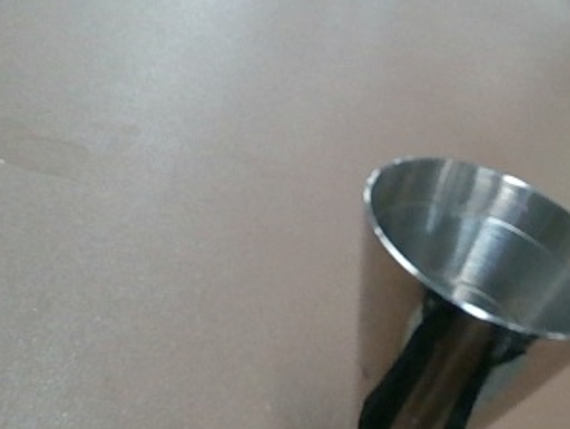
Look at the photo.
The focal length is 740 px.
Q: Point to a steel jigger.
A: x=452, y=399
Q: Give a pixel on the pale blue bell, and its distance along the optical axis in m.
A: Can't see any pale blue bell.
